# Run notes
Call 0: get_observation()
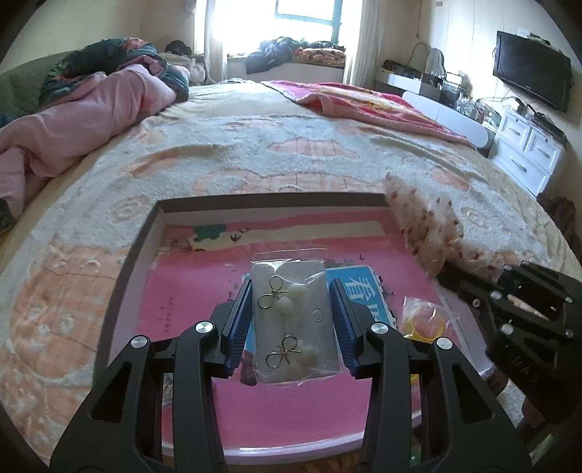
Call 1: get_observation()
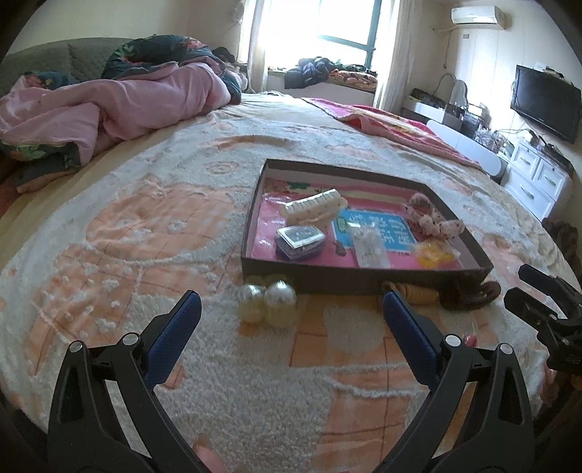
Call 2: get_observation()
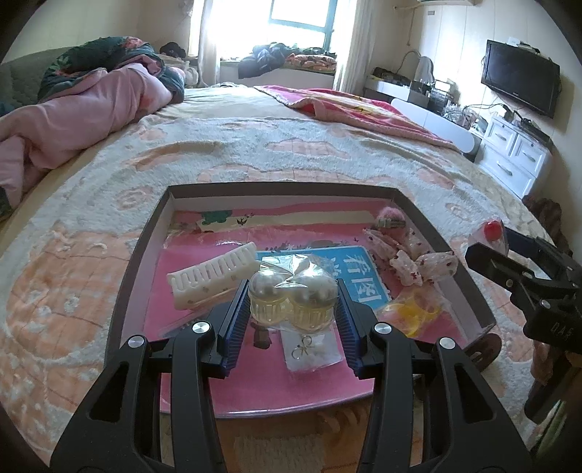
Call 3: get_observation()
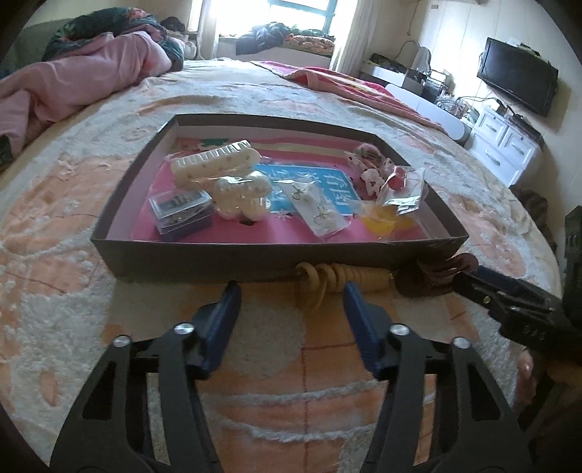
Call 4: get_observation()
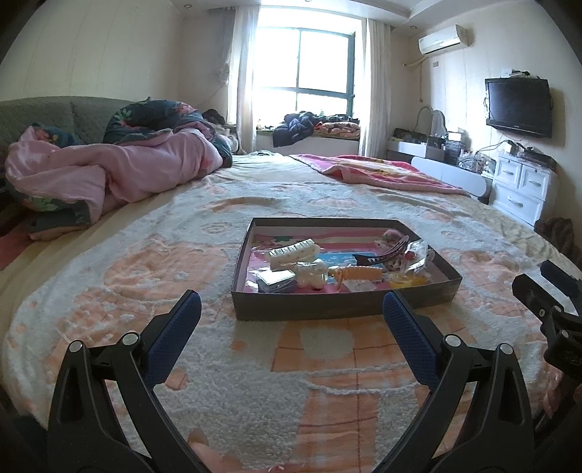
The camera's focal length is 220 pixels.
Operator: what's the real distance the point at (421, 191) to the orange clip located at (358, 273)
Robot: That's roughly 83.0 centimetres.
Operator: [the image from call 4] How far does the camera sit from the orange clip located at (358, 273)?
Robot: Maybe 27.8 centimetres.
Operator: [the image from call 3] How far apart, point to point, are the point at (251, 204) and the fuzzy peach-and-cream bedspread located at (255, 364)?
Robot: Straight line: 10.9 centimetres.
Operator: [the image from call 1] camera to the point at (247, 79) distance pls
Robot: 202.8 centimetres or so.
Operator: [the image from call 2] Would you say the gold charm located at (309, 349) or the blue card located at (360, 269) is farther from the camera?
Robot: The blue card is the farther one.
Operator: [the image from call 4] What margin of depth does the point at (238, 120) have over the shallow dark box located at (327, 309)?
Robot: That's about 216.7 centimetres.
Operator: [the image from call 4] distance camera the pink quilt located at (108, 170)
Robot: The pink quilt located at (108, 170) sits about 51.3 centimetres away.
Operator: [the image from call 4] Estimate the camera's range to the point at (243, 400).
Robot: It's about 14.1 centimetres away.
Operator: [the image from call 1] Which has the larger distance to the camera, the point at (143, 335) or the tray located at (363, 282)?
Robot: That's the tray located at (363, 282).
